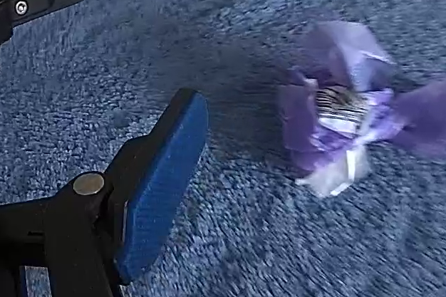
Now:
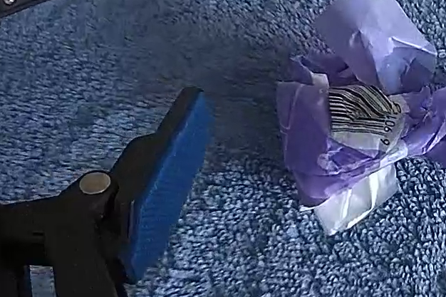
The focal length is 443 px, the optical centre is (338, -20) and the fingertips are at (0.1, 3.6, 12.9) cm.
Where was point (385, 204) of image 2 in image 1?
[360, 181]
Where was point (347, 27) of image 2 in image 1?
[328, 43]
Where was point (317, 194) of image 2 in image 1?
[308, 167]
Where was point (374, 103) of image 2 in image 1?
[349, 99]
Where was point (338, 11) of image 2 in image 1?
[321, 32]
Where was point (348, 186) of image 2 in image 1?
[332, 161]
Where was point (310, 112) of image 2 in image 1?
[302, 104]
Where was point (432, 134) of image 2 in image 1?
[394, 125]
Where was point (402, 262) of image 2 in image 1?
[374, 226]
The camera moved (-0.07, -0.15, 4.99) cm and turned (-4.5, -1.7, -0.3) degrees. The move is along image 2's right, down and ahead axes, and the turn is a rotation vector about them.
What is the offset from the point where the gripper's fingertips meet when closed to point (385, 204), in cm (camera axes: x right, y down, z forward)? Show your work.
In image 1: (360, 181)
Lens distortion: large, but it mostly cancels out here
With the camera's turn undone = (360, 181) rotated by (4.5, 1.7, 0.3) degrees = (371, 141)
Disparity in y = 141 − 204 = -63 px
Pixels from centre = 141 − (-20) = 161 px
Depth = (focal length × move down − pixels from centre × move ahead) / disparity = (443 × (-0.15) − 161 × 4.99) / (-63) = (-66.45 − 803.39) / (-63) = -869.84 / (-63) = 13.8 cm
Right of the camera ≈ 1.6 cm
Down from the camera ≈ 7.7 cm
Offset = (right, down, depth) − fingertips = (1.6, 7.7, 13.8) − (0.1, 3.6, 12.9) = (1.5, 4.1, 0.9) cm
Between the fingers? no
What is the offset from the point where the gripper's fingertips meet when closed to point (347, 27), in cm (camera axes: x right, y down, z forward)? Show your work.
In image 1: (328, 43)
Lens distortion: small
With the camera's turn undone = (328, 43) rotated by (4.5, 1.7, 0.3) degrees = (341, 8)
Disparity in y = 8 − 27 = -19 px
Pixels from centre = 8 − (-20) = 28 px
Depth = (focal length × move down − pixels from centre × move ahead) / disparity = (443 × (-0.15) − 28 × 4.99) / (-19) = (-66.45 − 139.72) / (-19) = -206.17 / (-19) = 10.9 cm
Right of the camera = (x − centre x) × depth / focal length = (347 − 338) × 10.9 / 443 = 0.2 cm
Down from the camera = (y − centre y) × depth / focal length = (27 − (-20)) × 10.9 / 443 = 1.2 cm
Offset = (right, down, depth) − fingertips = (0.2, 1.2, 10.9) − (0.1, 3.6, 12.9) = (0.1, -2.4, -2.0) cm
Between the fingers? no
